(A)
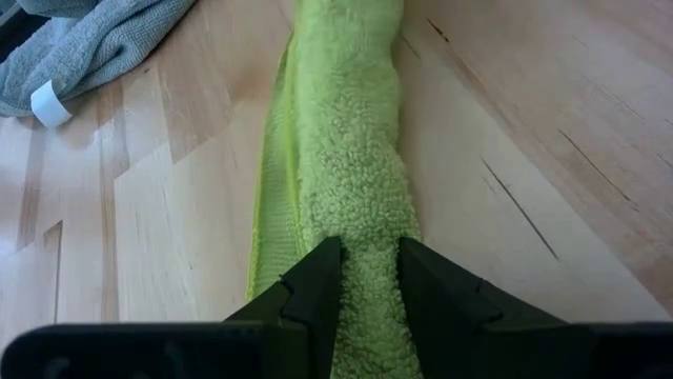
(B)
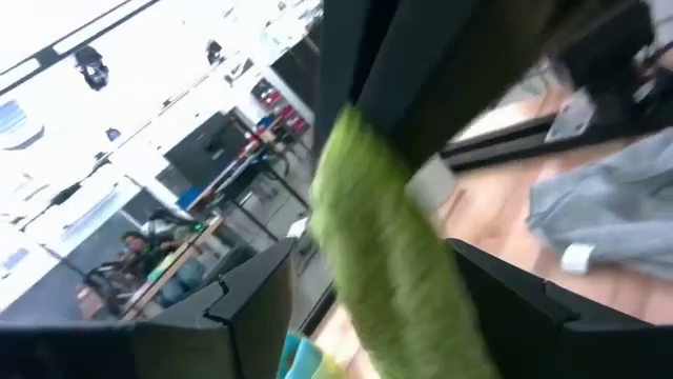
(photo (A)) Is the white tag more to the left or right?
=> left
